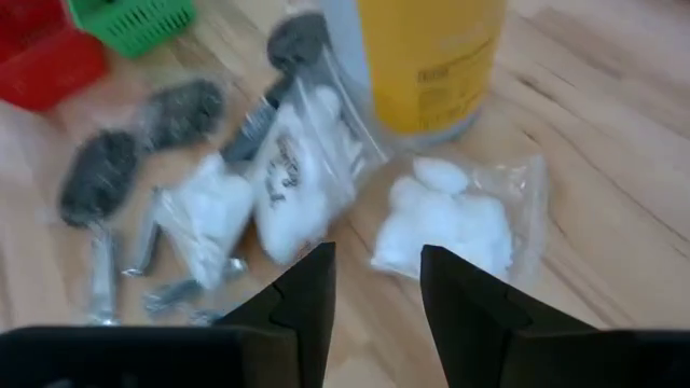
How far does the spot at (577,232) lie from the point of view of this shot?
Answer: Relative to the camera, the spot at (577,232) sits at a depth of 21.8 centimeters.
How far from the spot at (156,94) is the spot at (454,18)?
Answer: Between the spot at (454,18) and the spot at (156,94), the distance is 30.3 centimeters.
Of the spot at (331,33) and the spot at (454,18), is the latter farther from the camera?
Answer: No.
